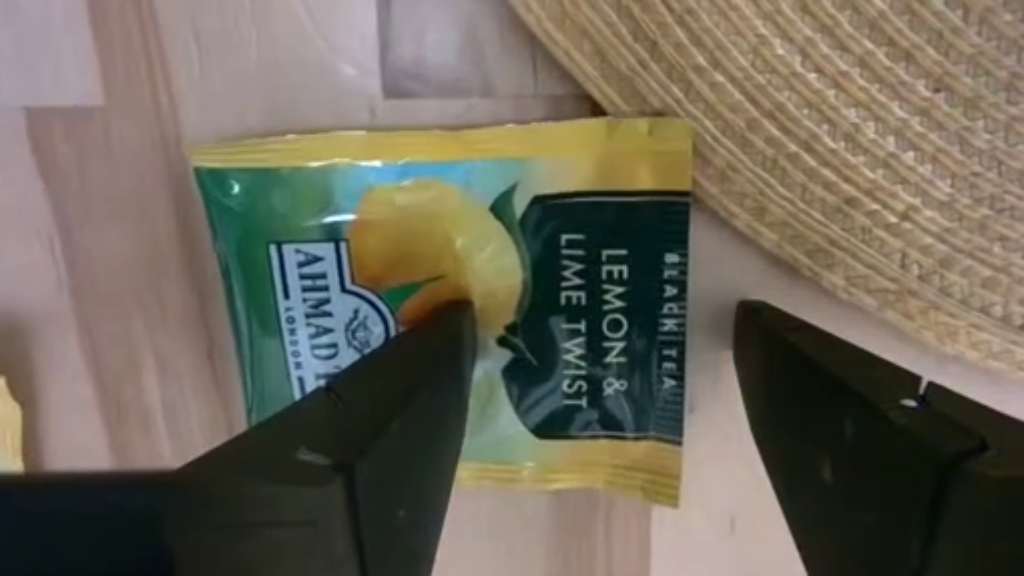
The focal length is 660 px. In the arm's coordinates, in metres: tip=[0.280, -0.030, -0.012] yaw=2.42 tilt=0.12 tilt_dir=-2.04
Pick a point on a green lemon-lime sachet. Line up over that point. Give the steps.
Green lemon-lime sachet: pixel (498, 320)
Where the gripper would land: (617, 335)
Offset right in the image ≈ -0.019 m
Offset up in the image ≈ 0.005 m
Image right, in the arm's axes = (cos(yaw), sin(yaw)) = (cos(2.42), sin(2.42)) = (-0.751, 0.661)
Image up, in the arm's axes = (-sin(yaw), cos(yaw)) = (-0.661, -0.751)
Move = offset right × image right + offset up × image up = -0.019 × (-0.751, 0.661) + 0.005 × (-0.661, -0.751) = (0.011, -0.016) m
Target = tip + move = (0.280, -0.030) + (0.011, -0.016) = (0.291, -0.046) m
Length of the move = √(0.011² + (-0.016)²) = 0.019 m
Lined up to begin with (within 0.02 m)? 0.019 < 0.02, so yes
